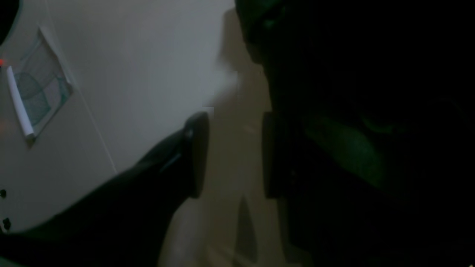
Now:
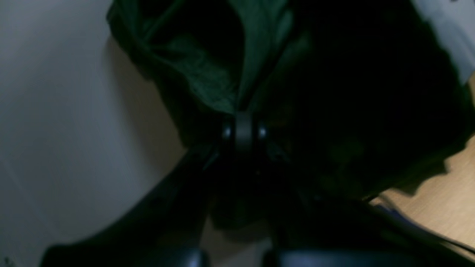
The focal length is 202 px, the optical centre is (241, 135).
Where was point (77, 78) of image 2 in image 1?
[175, 57]
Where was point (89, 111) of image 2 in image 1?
[180, 91]
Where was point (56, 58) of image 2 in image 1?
[160, 35]
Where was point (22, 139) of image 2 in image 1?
[116, 106]
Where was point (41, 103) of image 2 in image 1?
[138, 76]
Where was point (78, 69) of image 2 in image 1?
[178, 49]
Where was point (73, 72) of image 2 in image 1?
[173, 50]
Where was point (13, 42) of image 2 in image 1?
[124, 14]
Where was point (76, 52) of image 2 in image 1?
[179, 31]
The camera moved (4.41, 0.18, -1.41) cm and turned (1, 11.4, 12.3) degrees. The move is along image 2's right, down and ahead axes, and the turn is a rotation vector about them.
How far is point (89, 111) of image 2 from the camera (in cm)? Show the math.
In image 1: (180, 91)
Lens distortion: small
With the camera's turn undone = (180, 91) rotated by (-1, -11.4, -12.3) degrees = (125, 111)
Parallax in x = 125 - 89 = 36 px
Pixels from centre = 125 - 241 = -116 px
Depth = (focal length * move right - pixels from centre * move ahead) / parallax = (202 * 4.41 - (-116) * (-1.41)) / 36 = (890.82 - 163.56) / 36 = 727.26 / 36 = 20.2 cm
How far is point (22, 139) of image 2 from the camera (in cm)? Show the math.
In image 1: (116, 106)
Lens distortion: too large to triangulate
Depth ≈ 20.5 cm
